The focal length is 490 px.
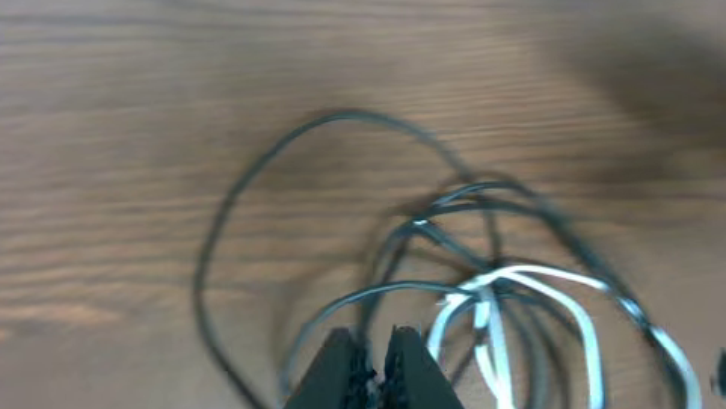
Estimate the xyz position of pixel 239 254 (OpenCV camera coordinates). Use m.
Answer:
(-0.077, 0.031, 0.312)

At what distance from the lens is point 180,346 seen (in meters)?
0.293

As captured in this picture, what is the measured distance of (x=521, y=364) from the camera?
1.006 ft

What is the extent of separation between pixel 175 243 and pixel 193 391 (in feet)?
0.290

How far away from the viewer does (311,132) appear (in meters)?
0.342

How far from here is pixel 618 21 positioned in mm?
396

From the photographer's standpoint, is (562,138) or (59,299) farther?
(562,138)

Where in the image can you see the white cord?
[533, 269]

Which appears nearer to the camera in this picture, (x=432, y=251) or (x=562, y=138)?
(x=432, y=251)

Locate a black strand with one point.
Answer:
[212,239]

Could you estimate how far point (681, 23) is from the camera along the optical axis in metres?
0.402

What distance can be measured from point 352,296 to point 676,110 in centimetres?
29.3

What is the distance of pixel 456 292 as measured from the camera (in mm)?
311

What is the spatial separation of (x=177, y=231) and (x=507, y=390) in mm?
227

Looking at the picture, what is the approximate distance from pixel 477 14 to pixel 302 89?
0.157m

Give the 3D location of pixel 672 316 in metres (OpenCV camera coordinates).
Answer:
(0.208, 0.075, 0.324)

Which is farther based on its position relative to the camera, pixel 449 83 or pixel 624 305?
pixel 449 83

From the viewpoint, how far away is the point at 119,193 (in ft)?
1.040

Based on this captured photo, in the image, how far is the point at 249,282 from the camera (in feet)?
1.008
